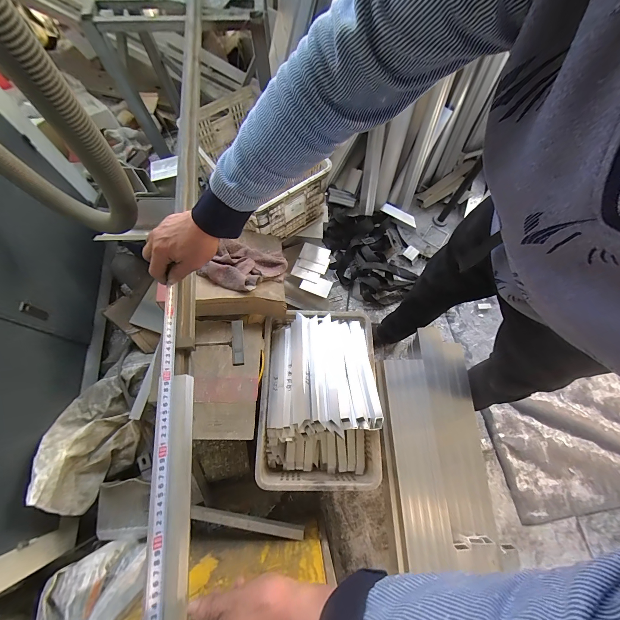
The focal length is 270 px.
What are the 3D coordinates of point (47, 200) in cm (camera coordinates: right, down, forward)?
(-67.5, -28.1, 70.2)

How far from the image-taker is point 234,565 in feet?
2.262

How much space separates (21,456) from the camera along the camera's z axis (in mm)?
756

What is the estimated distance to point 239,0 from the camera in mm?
934

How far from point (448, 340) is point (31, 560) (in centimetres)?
153.4

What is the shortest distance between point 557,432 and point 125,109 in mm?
2573

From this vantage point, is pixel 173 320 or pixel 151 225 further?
pixel 151 225

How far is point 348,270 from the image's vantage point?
1337 millimetres

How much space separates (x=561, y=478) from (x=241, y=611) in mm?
1296

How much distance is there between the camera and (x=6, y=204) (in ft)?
2.474

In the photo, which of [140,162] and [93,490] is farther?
[140,162]

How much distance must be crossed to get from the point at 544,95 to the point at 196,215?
1.232 feet

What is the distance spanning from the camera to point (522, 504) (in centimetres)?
98.5

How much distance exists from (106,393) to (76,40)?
76.38 inches

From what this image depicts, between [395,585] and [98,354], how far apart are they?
3.792 feet

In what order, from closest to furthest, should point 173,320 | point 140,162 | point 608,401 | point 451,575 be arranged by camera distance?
point 451,575
point 173,320
point 608,401
point 140,162

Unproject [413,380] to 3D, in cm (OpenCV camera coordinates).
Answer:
(33.0, 22.5, 87.1)

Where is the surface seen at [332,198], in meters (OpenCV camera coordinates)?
(0.117, -0.581, 1.421)

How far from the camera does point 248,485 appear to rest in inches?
38.10

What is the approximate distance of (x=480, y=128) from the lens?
1356 millimetres

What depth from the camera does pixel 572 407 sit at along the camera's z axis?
43.61 inches

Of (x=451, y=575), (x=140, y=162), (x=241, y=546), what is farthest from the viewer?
(x=140, y=162)

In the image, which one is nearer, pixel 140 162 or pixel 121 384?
pixel 121 384
